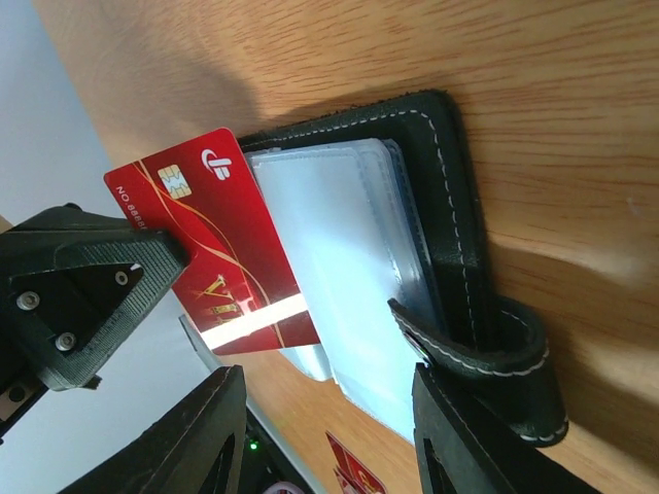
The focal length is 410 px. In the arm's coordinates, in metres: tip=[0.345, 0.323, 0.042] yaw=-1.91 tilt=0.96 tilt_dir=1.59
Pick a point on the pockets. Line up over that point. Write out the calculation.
Pockets: at (340, 257)
Going straight down, the gripper lands at: (393, 342)
Gap right in the picture: about -0.021 m
Gap up in the picture: about 0.014 m
Picture right, in the arm's axes = (cos(yaw), sin(yaw)) = (cos(-1.91), sin(-1.91)) = (-0.333, -0.943)
Picture up, in the arm's axes = (-sin(yaw), cos(yaw)) = (0.943, -0.333)
Move = gap right * picture right + gap up * picture up = -0.021 * (-0.333, -0.943) + 0.014 * (0.943, -0.333) = (0.020, 0.015) m
Goal = tip + move = (0.345, 0.323) + (0.020, 0.015) = (0.365, 0.338) m
Distance to move = sqrt(0.020^2 + 0.015^2) = 0.025 m
Lined up before the move (within 0.02 m)? 0.025 >= 0.02, so no
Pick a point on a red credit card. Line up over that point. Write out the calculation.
Red credit card: at (221, 247)
Going straight down, the gripper lands at: (393, 342)
Gap right in the picture: about -0.067 m
Gap up in the picture: about -0.008 m, ignoring height (the point only appears above the landing spot because of the viewpoint)
Picture right, in the arm's axes = (cos(yaw), sin(yaw)) = (cos(-1.91), sin(-1.91)) = (-0.333, -0.943)
Picture up, in the arm's axes = (-sin(yaw), cos(yaw)) = (0.943, -0.333)
Move = gap right * picture right + gap up * picture up = -0.067 * (-0.333, -0.943) + (-0.008) * (0.943, -0.333) = (0.015, 0.066) m
Goal = tip + move = (0.345, 0.323) + (0.015, 0.066) = (0.360, 0.389) m
Distance to move = sqrt(0.015^2 + 0.066^2) = 0.068 m
Lined up before the move (within 0.02 m)? 0.068 >= 0.02, so no
